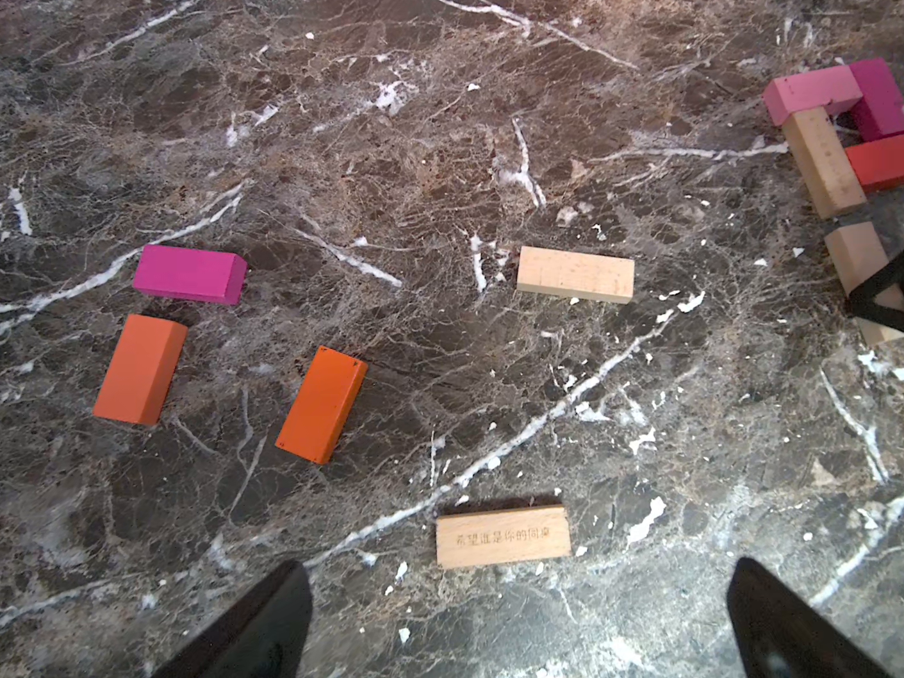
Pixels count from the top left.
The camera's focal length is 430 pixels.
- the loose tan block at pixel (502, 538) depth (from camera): 0.24 metres
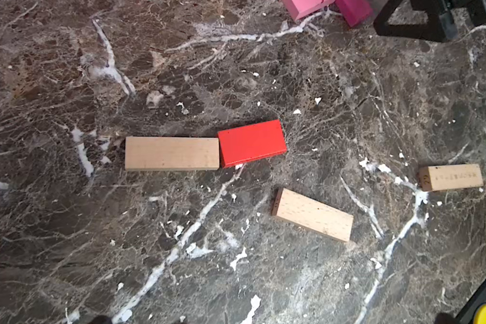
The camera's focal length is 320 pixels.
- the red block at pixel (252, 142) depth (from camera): 0.29 metres
